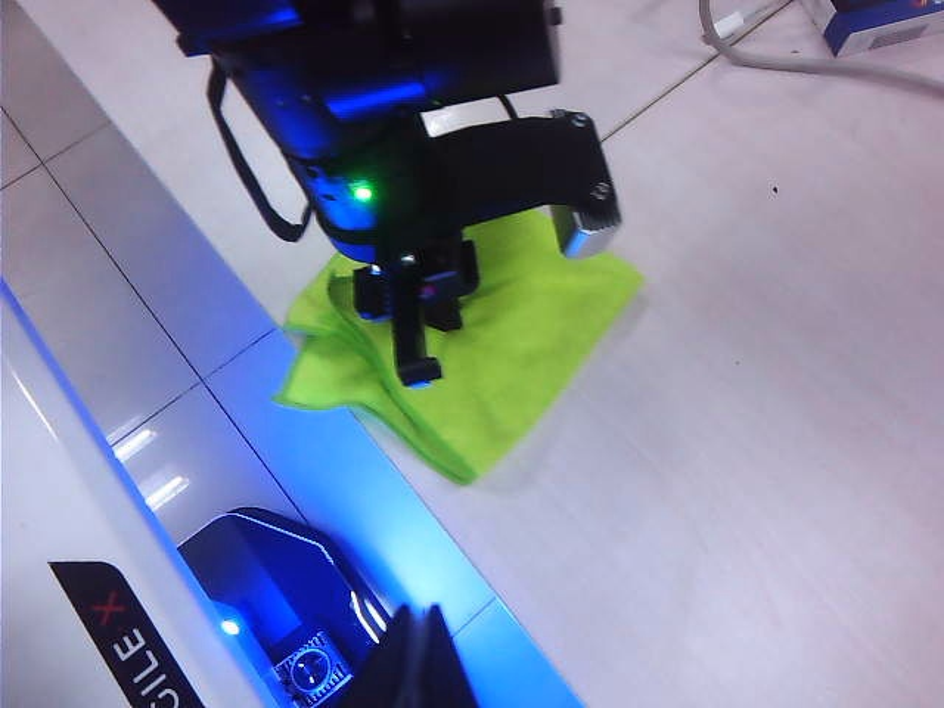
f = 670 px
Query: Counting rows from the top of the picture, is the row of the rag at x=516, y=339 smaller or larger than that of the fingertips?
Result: The row number is smaller for the rag at x=516, y=339.
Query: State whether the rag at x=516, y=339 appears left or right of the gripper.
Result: Hmm, right.
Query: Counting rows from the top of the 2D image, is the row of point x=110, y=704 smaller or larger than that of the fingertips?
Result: The row number is larger for point x=110, y=704.
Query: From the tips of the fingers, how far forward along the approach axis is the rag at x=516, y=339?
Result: Looks like 0.270 meters.
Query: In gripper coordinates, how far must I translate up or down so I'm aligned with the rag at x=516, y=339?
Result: It's 0.113 meters down.
